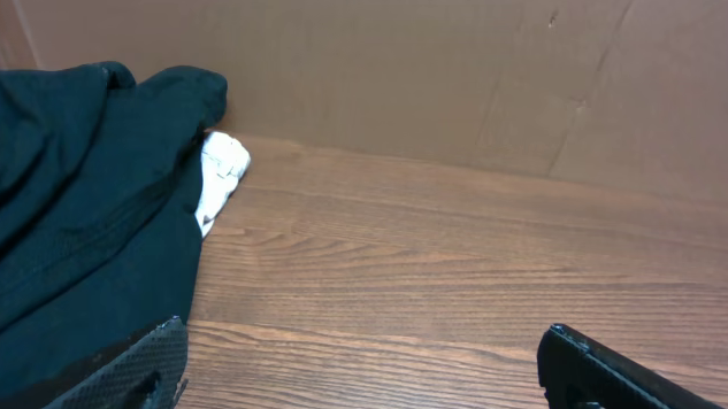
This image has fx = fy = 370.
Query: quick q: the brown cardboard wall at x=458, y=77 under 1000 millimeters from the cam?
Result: Yes.
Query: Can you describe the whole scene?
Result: A brown wood-grain surface fills most of the view, with a plain brown panel rising behind it. Dark cloth lies along the left side, with a small white item partly showing beside it. Two dark gripper fingers reach in from the bottom corners, and the middle of the surface is empty.
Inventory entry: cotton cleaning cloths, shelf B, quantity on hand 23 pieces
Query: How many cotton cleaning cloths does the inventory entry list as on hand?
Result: The entry lists 23 pieces on hand.
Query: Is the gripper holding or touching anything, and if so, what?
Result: The gripper doesn't appear to be holding anything, as its fingers are wide apart with nothing between them.
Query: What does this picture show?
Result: It shows a wood-grain surface with a dark piece of fabric and something white on the left, a plain brown panel behind, and two dark gripper fingers at the bottom.
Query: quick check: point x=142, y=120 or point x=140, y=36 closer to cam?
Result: Point x=142, y=120.
